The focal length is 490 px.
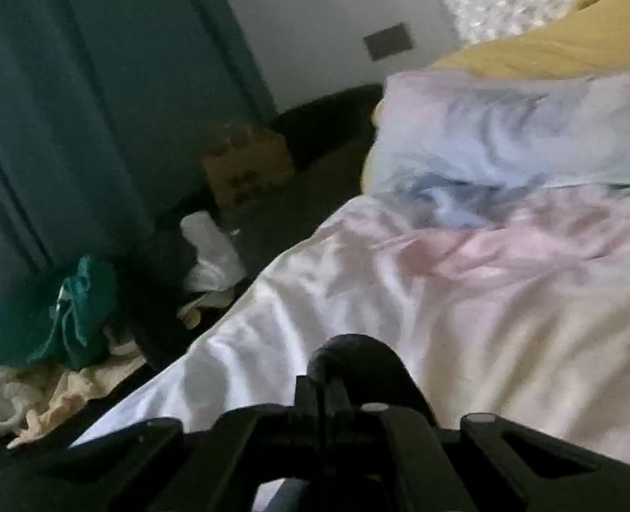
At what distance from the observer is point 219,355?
0.587 m

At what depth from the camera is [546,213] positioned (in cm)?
56.1

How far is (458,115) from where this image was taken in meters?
0.782

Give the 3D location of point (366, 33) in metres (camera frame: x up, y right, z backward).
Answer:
(0.707, 0.162, -1.436)

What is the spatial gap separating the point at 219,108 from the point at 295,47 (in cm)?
36.9

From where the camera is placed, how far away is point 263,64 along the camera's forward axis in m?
1.839

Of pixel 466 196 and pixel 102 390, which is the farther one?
pixel 102 390

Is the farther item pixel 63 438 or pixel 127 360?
pixel 127 360

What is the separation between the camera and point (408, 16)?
1.289 metres

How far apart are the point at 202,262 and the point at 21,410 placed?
2.120ft

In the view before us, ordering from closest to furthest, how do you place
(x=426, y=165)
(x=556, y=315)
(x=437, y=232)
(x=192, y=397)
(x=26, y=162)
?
(x=556, y=315), (x=192, y=397), (x=437, y=232), (x=426, y=165), (x=26, y=162)

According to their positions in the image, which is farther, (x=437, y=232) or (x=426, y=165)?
(x=426, y=165)

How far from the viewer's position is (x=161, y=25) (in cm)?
160.4

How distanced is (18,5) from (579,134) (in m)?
1.659

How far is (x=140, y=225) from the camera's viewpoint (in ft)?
5.154

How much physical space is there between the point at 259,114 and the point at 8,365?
1.303 meters

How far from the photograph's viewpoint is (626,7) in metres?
0.651

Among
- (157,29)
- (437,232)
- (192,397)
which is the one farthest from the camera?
(157,29)

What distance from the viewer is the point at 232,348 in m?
0.582

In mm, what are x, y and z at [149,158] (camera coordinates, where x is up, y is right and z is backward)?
(338, -570, -1598)

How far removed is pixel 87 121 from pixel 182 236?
567 millimetres

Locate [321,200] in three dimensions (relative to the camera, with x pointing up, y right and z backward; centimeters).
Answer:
(12.9, 1.5, -112.4)

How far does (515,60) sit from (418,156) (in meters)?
0.264
